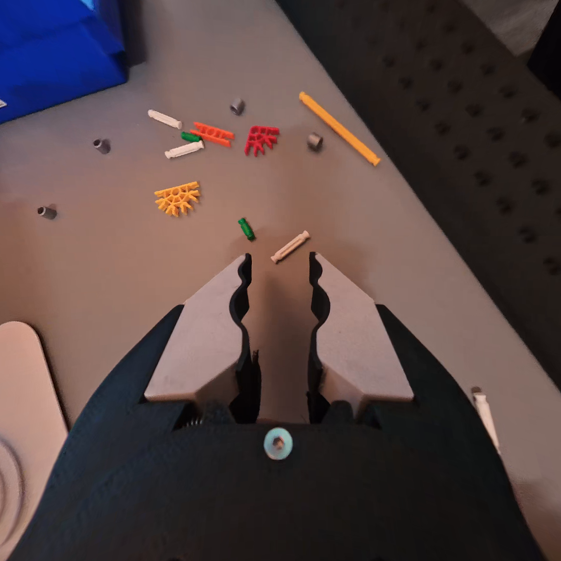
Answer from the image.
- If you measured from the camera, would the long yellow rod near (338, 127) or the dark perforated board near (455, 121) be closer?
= dark perforated board
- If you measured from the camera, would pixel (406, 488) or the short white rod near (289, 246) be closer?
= pixel (406, 488)
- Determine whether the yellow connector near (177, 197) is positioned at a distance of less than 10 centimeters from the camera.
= No
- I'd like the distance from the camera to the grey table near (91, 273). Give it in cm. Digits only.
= 19.9
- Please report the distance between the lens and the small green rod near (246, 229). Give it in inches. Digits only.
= 7.1
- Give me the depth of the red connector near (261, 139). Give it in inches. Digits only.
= 7.4
